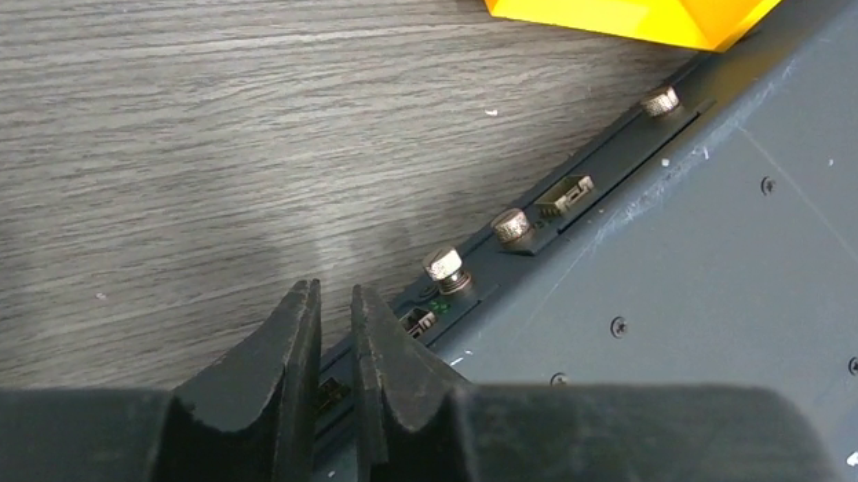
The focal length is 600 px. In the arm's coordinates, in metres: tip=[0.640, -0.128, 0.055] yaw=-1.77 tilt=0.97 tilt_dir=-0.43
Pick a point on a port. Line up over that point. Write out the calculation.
Port: at (568, 192)
Where the gripper would land: (305, 286)
Offset right in the image ≈ 0.067 m
Offset up in the image ≈ 0.027 m
Image right, in the arm's axes = (cos(yaw), sin(yaw)) = (cos(-1.77), sin(-1.77)) = (-0.198, -0.980)
Image up, in the arm's axes = (-sin(yaw), cos(yaw)) = (0.980, -0.198)
Move = offset right * image right + offset up * image up = 0.067 * (-0.198, -0.980) + 0.027 * (0.980, -0.198) = (0.013, -0.071) m
Target = tip + move = (0.640, -0.128) + (0.013, -0.071) = (0.653, -0.199) m
Distance to move = sqrt(0.013^2 + (-0.071)^2) = 0.072 m
Lined up already (within 0.02 m)? 0.072 >= 0.02, so no
